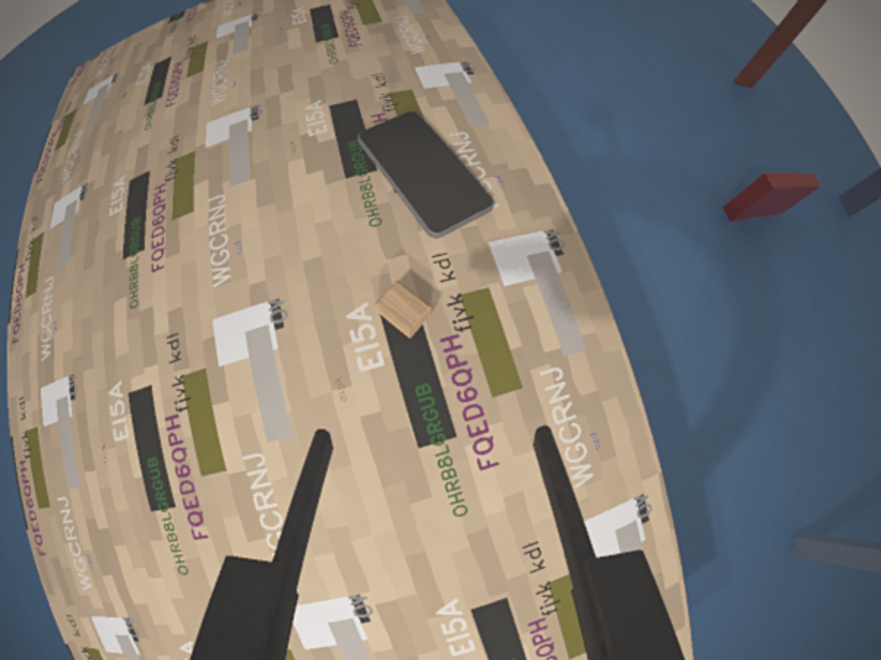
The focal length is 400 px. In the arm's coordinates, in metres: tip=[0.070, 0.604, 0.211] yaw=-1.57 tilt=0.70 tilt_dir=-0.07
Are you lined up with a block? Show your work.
Block: at (403, 309)
Spot straight below the gripper: (422, 436)
Gap right in the image: about -0.014 m
Gap up in the image: about 0.094 m
Image right, in the arm's axes = (cos(yaw), sin(yaw)) = (cos(-1.57), sin(-1.57)) = (0.001, -1.000)
Image up, in the arm's axes = (-sin(yaw), cos(yaw)) = (1.000, 0.001)
Move = gap right * image right + gap up * image up = -0.014 * (0.001, -1.000) + 0.094 * (1.000, 0.001) = (0.094, 0.014) m
Goal = tip + move = (0.070, 0.604) + (0.094, 0.014) = (0.164, 0.618) m
Length of the move = sqrt(0.094^2 + 0.014^2) = 0.095 m
Lined up (within 0.02 m)? 0.095 >= 0.02, so no
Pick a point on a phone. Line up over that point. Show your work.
Phone: at (426, 173)
Spot straight below the gripper: (422, 436)
Gap right in the image: about 0.004 m
Gap up in the image: about 0.234 m
Image right, in the arm's axes = (cos(yaw), sin(yaw)) = (cos(-1.57), sin(-1.57)) = (0.001, -1.000)
Image up, in the arm's axes = (-sin(yaw), cos(yaw)) = (1.000, 0.001)
Move = gap right * image right + gap up * image up = 0.004 * (0.001, -1.000) + 0.234 * (1.000, 0.001) = (0.234, -0.004) m
Goal = tip + move = (0.070, 0.604) + (0.234, -0.004) = (0.304, 0.600) m
Length of the move = sqrt(0.234^2 + (-0.004)^2) = 0.234 m
Lined up before moving (within 0.02 m)? 0.234 >= 0.02, so no
